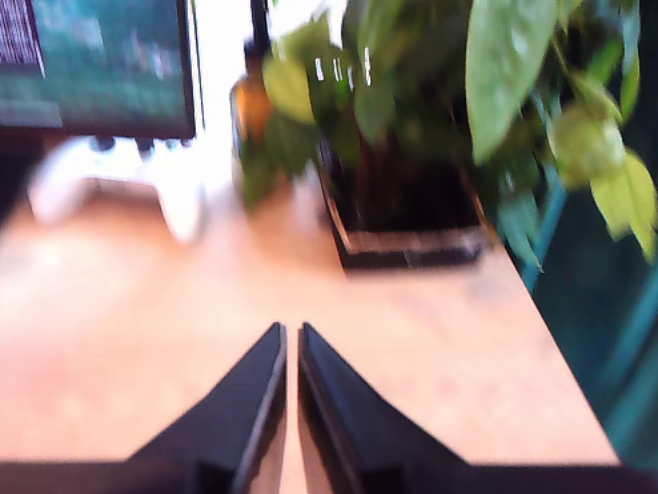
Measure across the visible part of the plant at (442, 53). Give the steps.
Real size ≈ 22.4 cm
Opposite edges: (291, 34), (638, 79)
Size in pixels = √((638 - 291)² + (79 - 34)²) = 350 px
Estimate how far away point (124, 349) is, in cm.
45.0
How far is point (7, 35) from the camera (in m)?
0.41
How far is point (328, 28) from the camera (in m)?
0.41
